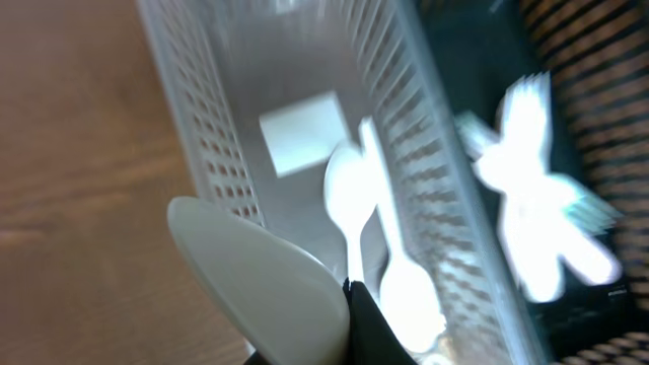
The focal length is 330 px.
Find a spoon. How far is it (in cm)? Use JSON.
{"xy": [350, 196], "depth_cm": 24.9}
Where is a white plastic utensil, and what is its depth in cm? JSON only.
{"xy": [411, 309], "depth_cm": 24.5}
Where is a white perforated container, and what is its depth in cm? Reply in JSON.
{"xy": [260, 49], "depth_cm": 25.1}
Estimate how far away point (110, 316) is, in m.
0.24
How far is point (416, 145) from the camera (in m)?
0.20
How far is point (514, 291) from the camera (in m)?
0.16
